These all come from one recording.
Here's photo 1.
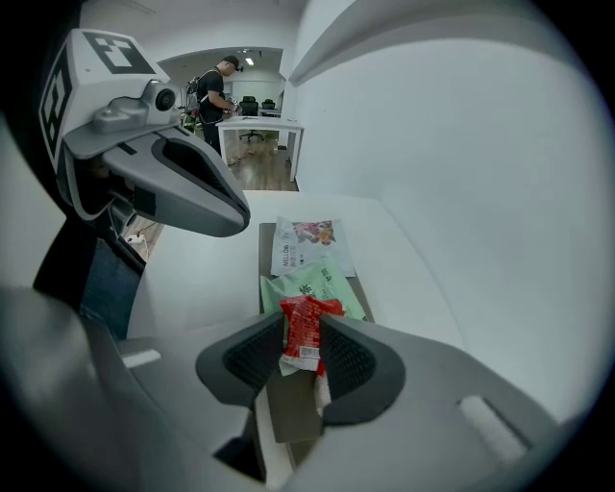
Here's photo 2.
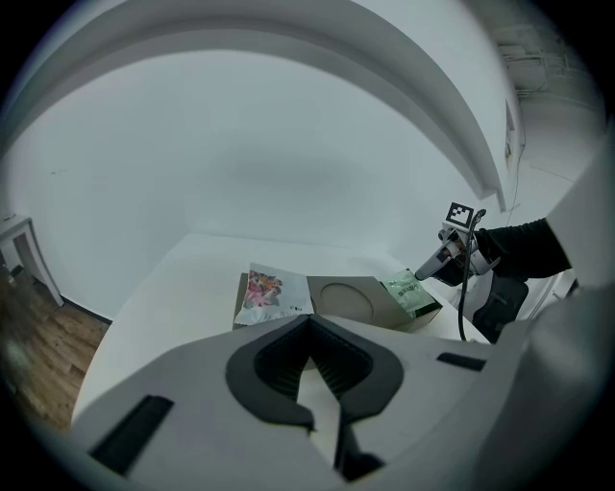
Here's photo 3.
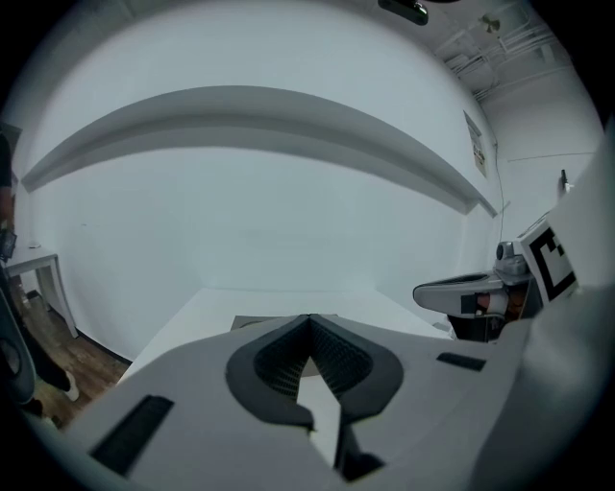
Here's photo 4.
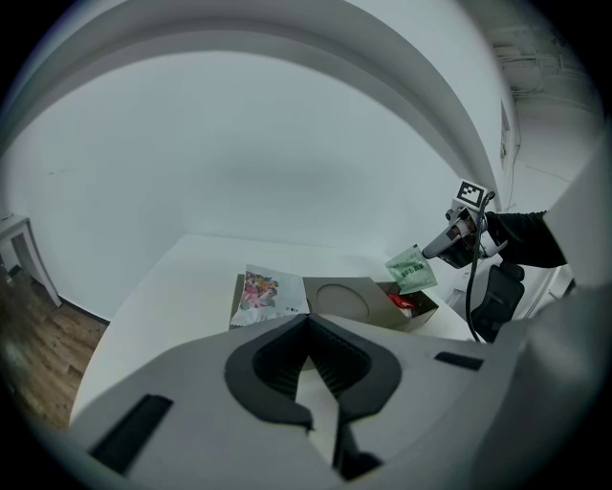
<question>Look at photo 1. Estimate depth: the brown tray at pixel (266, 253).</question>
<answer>As far as I can tell, the brown tray at pixel (266, 253) is 167 mm from the camera.</answer>
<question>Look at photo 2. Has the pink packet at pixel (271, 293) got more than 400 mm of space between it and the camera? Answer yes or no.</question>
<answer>No.</answer>
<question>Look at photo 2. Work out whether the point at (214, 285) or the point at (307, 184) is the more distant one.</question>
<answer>Of the pair the point at (214, 285) and the point at (307, 184), the one farther out is the point at (307, 184).</answer>
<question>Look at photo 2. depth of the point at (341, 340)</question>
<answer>The distance between the lens and the point at (341, 340) is 70 mm.</answer>
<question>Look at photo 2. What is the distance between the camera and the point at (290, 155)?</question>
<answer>The range from the camera to the point at (290, 155) is 371 mm.</answer>
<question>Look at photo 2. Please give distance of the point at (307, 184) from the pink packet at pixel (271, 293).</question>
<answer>Going straight from the point at (307, 184) to the pink packet at pixel (271, 293) covers 358 mm.</answer>
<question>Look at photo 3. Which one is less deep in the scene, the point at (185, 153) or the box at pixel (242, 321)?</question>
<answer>Between the point at (185, 153) and the box at pixel (242, 321), the one closer to the camera is the box at pixel (242, 321).</answer>
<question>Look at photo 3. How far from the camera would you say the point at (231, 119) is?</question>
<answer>The estimated depth of the point at (231, 119) from the camera is 441 mm.</answer>
